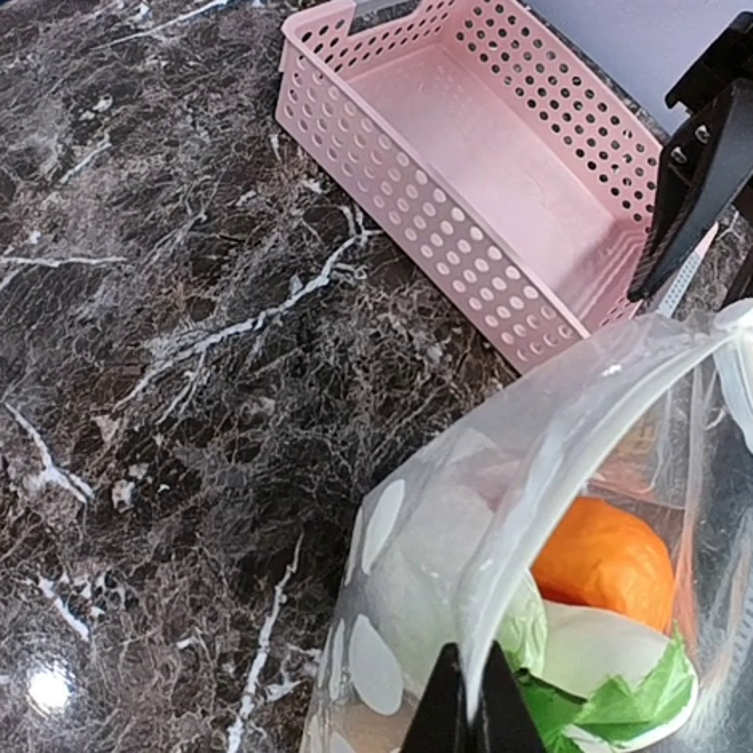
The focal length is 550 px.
**Tell me how far the end effector's fingertips are from the pink basket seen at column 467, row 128. (in mm)**
roughly 405 millimeters

